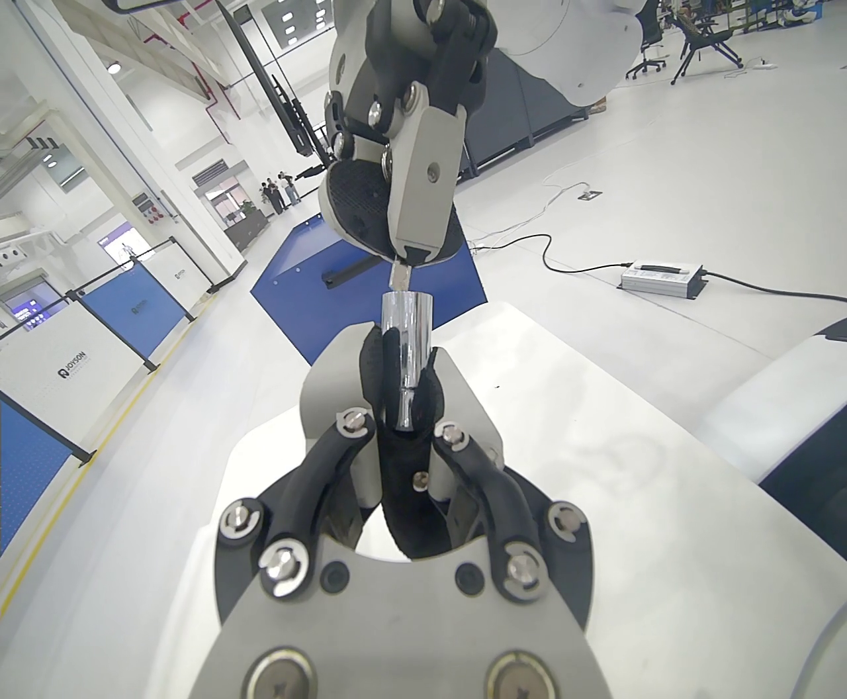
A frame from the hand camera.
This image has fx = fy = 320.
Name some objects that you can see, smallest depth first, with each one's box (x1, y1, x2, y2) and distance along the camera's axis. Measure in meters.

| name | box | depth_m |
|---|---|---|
| blue barrier panel | [251, 214, 486, 364] | 0.599 |
| blue barrier panel | [81, 263, 185, 358] | 3.930 |
| white barrier panel | [143, 244, 211, 310] | 4.937 |

